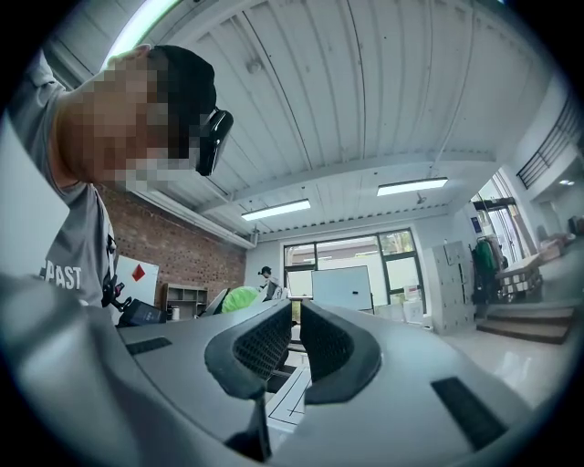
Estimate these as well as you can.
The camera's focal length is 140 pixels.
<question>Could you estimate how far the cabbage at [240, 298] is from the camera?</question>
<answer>27 cm.</answer>
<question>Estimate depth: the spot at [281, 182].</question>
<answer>198 cm.</answer>
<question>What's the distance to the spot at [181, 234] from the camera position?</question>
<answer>234 cm.</answer>
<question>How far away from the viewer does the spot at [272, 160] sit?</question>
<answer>167 cm.</answer>
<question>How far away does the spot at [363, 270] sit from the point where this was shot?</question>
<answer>214 cm.</answer>
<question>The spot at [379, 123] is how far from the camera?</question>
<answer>117 cm.</answer>
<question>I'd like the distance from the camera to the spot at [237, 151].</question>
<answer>148 cm.</answer>
